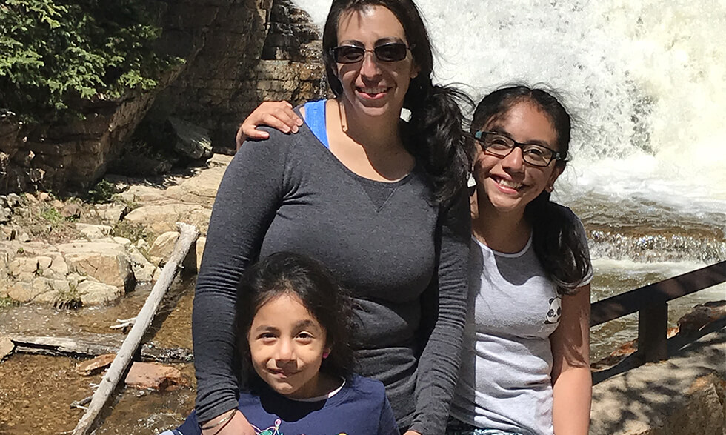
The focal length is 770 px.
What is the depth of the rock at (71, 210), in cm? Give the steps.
Endpoints: (60, 210), (82, 210)
Actual span: about 24.8 cm
Apparent span = 82 - 60 = 22 px
Distance from the camera = focal length * actual span / apparent span = 770 * 24.8 / 22 = 868.0 cm
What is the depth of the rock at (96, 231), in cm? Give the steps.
Endpoints: (76, 229), (113, 231)
Actual span: about 39.1 cm
Apparent span = sqrt((113 - 76)^2 + (231 - 229)^2) = 37 px
Distance from the camera = focal length * actual span / apparent span = 770 * 39.1 / 37 = 813.7 cm
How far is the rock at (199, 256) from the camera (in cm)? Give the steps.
Endpoints: (203, 236), (197, 271)
Actual span: about 37.3 cm
Apparent span = sqrt((203 - 197)^2 + (271 - 236)^2) = 36 px
Distance from the camera = focal length * actual span / apparent span = 770 * 37.3 / 36 = 797.8 cm
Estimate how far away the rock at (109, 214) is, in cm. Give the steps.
Endpoints: (96, 210), (126, 209)
Actual span: about 35.0 cm
Apparent span = sqrt((126 - 96)^2 + (210 - 209)^2) = 30 px
Distance from the camera = focal length * actual span / apparent span = 770 * 35.0 / 30 = 898.3 cm
